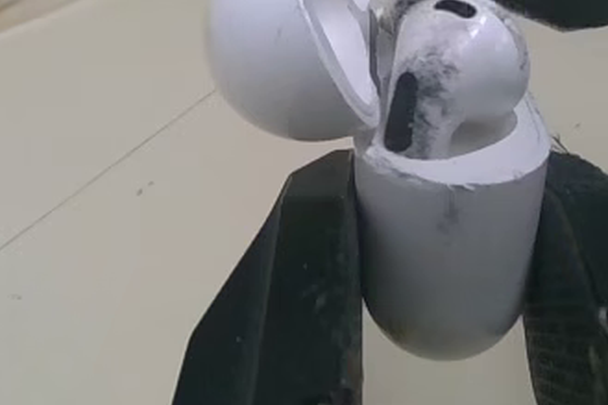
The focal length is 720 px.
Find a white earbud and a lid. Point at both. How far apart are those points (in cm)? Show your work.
White earbud: at (461, 56), depth ≈ 6.6 cm
Lid: at (289, 13), depth ≈ 6.6 cm
Difference across the image ≈ 1.6 cm
Depth difference = 6.6 − 6.6 = 0.0 cm
Straight-line distance = √(difference across the image² + depth difference²) = √(1.6² + 0.0²) = 1.6 cm
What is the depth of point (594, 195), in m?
0.074
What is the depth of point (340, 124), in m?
0.071
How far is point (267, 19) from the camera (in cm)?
6.7
